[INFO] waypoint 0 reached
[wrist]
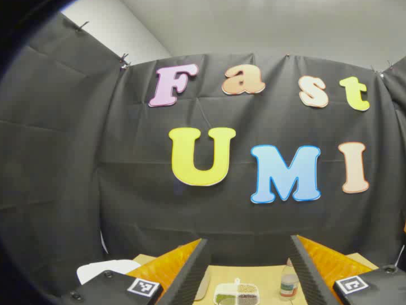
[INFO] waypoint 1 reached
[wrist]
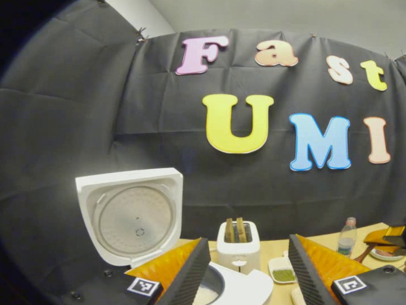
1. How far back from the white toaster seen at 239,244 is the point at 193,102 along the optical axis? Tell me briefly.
Around 42.7 centimetres deeper.
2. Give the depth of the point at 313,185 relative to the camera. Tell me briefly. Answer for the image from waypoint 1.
Roughly 74.6 centimetres from the viewpoint.
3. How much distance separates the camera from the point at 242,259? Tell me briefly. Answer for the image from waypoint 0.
Around 76.9 centimetres.
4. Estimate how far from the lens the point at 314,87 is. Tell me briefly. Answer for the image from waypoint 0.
Somewhere near 84.3 centimetres.
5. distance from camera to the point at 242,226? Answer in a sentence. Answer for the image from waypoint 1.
The camera is 54.2 centimetres from the point at 242,226.
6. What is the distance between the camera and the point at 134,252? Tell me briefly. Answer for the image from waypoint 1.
35.8 centimetres or so.
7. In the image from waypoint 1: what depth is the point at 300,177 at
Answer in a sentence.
I'd say 76.5 centimetres.
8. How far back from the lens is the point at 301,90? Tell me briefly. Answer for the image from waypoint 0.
Looks like 85.8 centimetres.
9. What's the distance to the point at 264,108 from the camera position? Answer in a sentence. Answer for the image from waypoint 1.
The point at 264,108 sits about 82.4 centimetres away.
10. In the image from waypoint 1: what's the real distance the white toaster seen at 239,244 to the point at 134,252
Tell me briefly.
Straight line: 30.6 centimetres.
